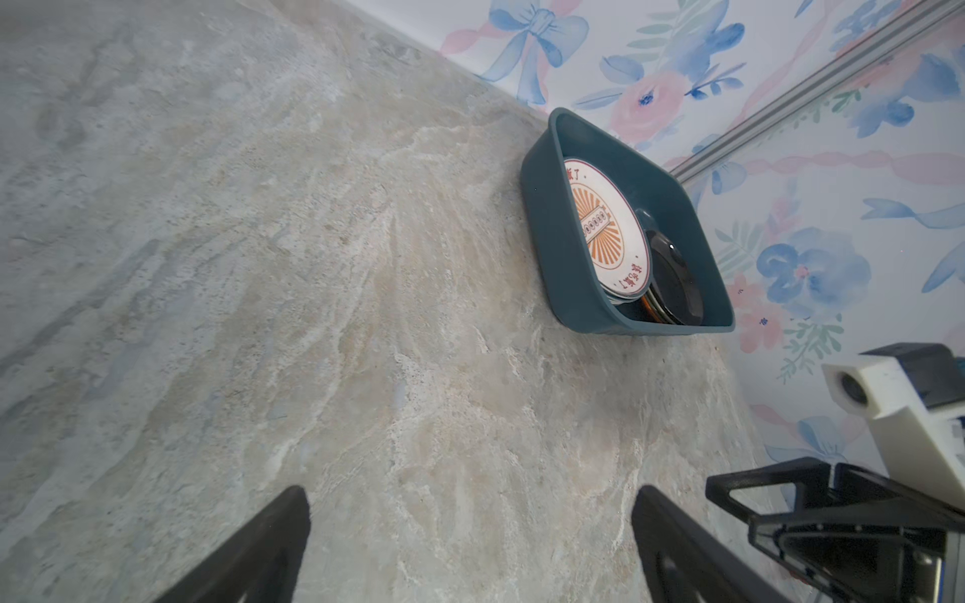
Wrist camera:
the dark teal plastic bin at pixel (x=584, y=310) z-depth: 33 cm
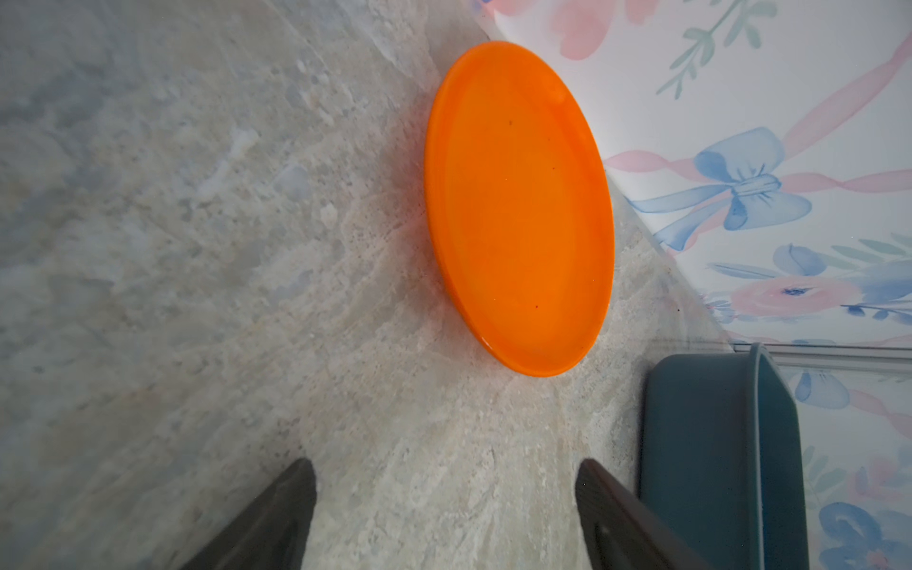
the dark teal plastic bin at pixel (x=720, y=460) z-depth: 20 cm
